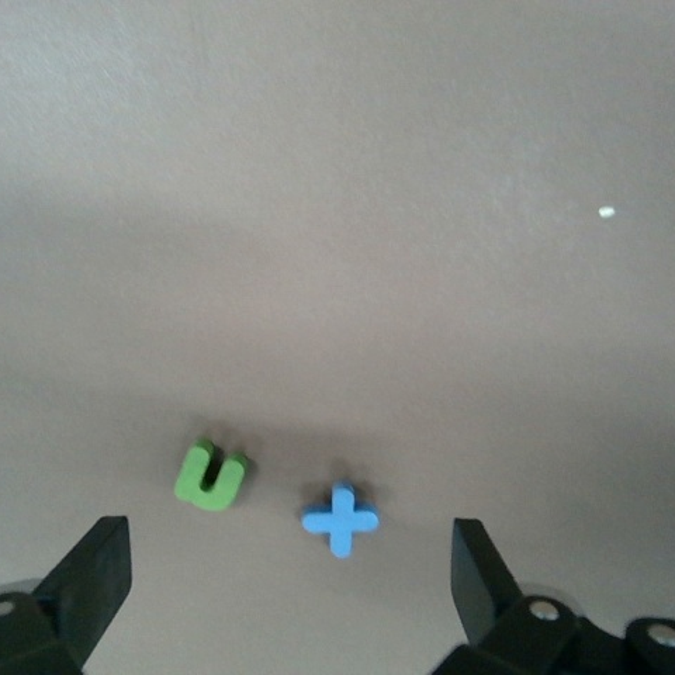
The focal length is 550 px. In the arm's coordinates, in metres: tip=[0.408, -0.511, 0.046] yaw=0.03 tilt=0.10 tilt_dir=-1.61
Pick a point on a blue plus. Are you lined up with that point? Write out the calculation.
Blue plus: pixel (346, 516)
Where the gripper would land: (300, 472)
Gap right in the image ≈ 0.019 m
Gap up in the image ≈ -0.017 m
Image right, in the arm's axes = (cos(yaw), sin(yaw)) = (cos(0.03), sin(0.03)) = (1.000, 0.030)
Image up, in the arm's axes = (-sin(yaw), cos(yaw)) = (-0.030, 1.000)
Move = gap right · image right + gap up · image up = 0.019 · (1.000, 0.030) + (-0.017) · (-0.030, 1.000) = (0.020, -0.016) m
New position = tip + move = (0.408, -0.511) + (0.020, -0.016) = (0.428, -0.527) m
Distance to move = √(0.020² + (-0.016)²) = 0.026 m
Lined up (within 0.02 m)? 0.026 ≥ 0.02, so no
